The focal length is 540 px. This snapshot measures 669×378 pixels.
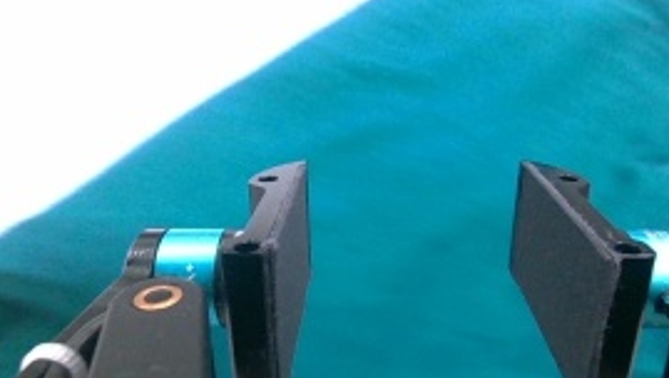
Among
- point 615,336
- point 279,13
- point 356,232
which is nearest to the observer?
point 615,336

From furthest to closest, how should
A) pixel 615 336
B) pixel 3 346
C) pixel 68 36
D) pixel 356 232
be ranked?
pixel 68 36, pixel 356 232, pixel 3 346, pixel 615 336

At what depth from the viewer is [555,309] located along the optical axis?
91mm

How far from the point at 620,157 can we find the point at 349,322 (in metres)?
0.14

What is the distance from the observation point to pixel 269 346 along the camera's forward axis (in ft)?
0.27

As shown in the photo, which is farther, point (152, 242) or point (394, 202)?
point (394, 202)

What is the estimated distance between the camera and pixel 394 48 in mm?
244

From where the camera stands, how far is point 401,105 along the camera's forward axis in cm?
22.2

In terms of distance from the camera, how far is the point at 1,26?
0.23 meters

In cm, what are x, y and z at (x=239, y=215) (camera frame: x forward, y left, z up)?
(18.0, 3.1, -0.9)

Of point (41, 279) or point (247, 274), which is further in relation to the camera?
point (41, 279)

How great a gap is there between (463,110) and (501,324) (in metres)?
0.10

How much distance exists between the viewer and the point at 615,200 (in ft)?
0.68

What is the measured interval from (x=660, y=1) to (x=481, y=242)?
0.21m

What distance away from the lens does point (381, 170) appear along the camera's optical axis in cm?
20.0

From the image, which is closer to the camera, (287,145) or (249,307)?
(249,307)

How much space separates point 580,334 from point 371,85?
6.37 inches

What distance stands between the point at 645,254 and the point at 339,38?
19.1cm

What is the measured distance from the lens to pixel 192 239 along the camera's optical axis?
8.8 centimetres

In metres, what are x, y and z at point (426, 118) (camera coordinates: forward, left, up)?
(0.219, -0.038, 0.029)

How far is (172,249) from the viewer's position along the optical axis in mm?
87

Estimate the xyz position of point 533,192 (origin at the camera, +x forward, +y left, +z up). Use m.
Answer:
(0.107, -0.041, -0.001)

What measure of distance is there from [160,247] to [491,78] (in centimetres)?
19.2
